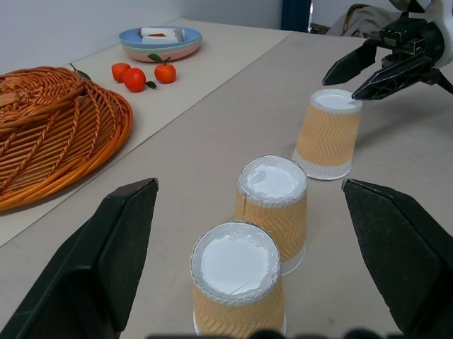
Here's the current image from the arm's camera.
Operator: how long is the thing, the cup at [326, 143]
A) 184 mm B) 99 mm C) 54 mm D) 29 mm
Robot: B
Operator: What's the grasp width for the cup at [326, 143]?
A) 33 mm B) 97 mm C) 57 mm
Robot: C
Operator: How far away does the cup at [326, 143] sit from the point where this was shot?
A) 452 mm B) 293 mm C) 698 mm
Robot: B
